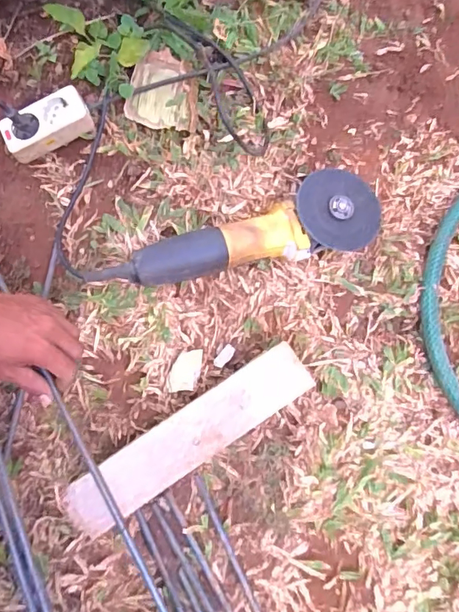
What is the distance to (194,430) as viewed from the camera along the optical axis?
0.518 metres

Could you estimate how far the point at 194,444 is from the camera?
516 mm

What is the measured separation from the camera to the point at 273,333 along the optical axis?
0.604 m

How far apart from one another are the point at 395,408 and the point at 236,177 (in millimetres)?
341

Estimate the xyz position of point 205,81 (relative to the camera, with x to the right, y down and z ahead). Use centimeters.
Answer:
(-3.5, -32.2, 63.5)

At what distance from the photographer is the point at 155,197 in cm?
60.2

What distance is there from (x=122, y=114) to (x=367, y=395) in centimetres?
47.0

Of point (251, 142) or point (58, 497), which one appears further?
point (251, 142)

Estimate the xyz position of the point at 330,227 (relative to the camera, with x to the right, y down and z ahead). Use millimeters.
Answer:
(113, -95, 557)

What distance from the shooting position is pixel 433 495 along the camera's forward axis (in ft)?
1.924

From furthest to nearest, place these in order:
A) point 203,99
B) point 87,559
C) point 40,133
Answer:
1. point 203,99
2. point 40,133
3. point 87,559

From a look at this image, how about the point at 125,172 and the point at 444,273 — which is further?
the point at 444,273

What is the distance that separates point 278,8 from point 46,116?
0.403 metres

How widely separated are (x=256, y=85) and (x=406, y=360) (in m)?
0.422

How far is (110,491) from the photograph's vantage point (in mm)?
494

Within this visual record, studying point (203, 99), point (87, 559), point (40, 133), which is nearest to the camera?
point (87, 559)

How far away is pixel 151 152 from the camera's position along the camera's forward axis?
0.600m

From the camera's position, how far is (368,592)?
543 millimetres

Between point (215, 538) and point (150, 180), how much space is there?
419 mm

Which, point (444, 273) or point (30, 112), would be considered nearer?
point (30, 112)

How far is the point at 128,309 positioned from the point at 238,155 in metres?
0.261

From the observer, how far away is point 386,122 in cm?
70.1

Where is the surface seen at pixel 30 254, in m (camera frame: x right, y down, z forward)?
(-0.255, -0.067, 0.571)
